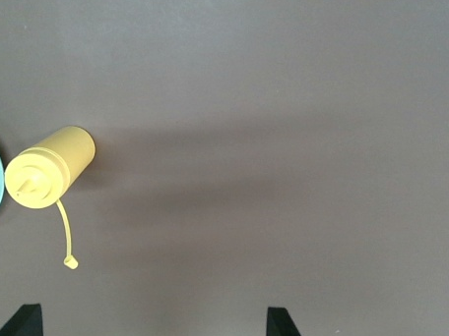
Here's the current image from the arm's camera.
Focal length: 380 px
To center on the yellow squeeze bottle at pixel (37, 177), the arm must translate left.
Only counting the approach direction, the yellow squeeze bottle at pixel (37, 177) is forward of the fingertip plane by 23.4 centimetres.
